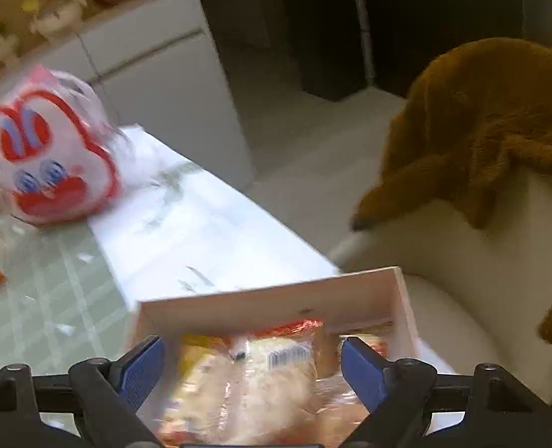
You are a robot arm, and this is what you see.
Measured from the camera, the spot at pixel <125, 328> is 331 mm away.
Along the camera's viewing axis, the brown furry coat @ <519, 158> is 392 mm out.
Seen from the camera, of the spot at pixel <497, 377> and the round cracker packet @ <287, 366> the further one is the round cracker packet @ <287, 366>.
